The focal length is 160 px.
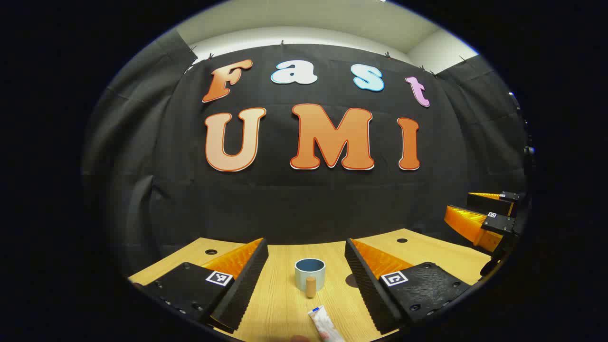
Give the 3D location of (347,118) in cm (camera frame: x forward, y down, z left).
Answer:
(61.5, -27.9, -19.5)

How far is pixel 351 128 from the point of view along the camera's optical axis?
616 millimetres

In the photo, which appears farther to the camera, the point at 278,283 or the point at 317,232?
the point at 317,232

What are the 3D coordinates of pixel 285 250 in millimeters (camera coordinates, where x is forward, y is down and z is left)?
(567, 364, 76)

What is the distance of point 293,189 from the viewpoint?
0.612m

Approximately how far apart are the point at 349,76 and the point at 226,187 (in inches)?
34.19

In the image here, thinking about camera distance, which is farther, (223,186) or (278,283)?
(223,186)

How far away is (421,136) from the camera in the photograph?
2.089ft

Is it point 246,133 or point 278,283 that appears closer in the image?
point 278,283

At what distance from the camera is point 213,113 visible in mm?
580

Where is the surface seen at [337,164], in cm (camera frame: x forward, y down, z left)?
(62.0, -4.8, -13.9)

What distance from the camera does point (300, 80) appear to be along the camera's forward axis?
0.600 metres

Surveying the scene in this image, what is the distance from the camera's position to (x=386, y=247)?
48.1 cm

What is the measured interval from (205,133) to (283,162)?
1.362 ft

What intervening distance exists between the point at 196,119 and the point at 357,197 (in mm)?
881

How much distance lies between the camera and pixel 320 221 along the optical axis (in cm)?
62.2

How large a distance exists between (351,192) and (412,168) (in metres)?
0.367

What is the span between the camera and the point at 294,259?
485 millimetres

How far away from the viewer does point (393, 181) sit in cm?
63.0

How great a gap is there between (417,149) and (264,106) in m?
0.802

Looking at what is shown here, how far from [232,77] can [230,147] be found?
0.445 meters
